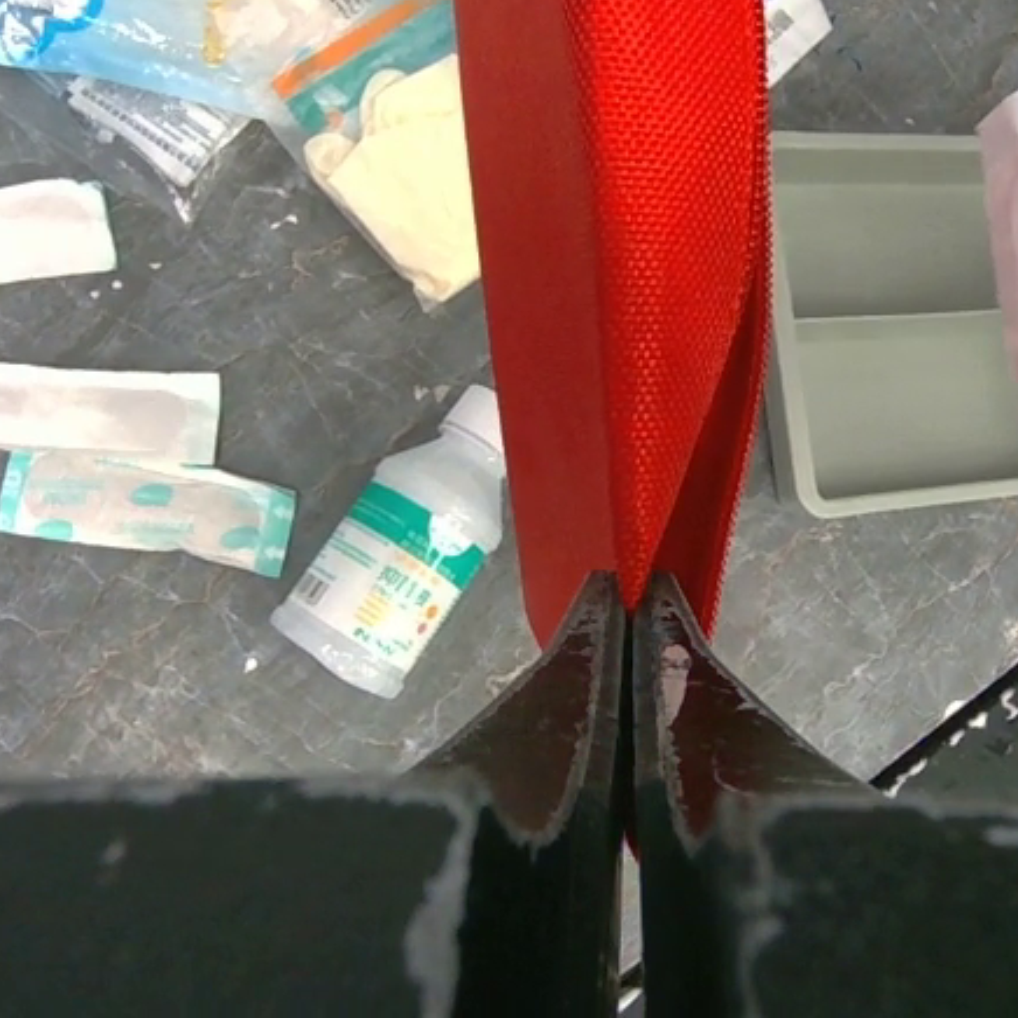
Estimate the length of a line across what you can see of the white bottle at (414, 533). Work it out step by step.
Actual span ≈ 4.3 cm
Endpoints: (361, 495), (473, 575)
Span in pixels = √((473 - 361)² + (575 - 495)²) = 138 px
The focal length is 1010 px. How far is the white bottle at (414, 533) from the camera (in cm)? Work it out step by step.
Distance = focal length × actual span / span in pixels = 1010 × 4.3 / 138 = 31.5 cm
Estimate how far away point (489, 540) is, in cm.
32.2
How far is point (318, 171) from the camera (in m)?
0.342
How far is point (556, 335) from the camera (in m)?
0.135
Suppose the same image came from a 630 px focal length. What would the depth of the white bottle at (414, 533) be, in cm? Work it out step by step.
Distance = focal length × actual span / span in pixels = 630 × 4.3 / 138 = 19.6 cm
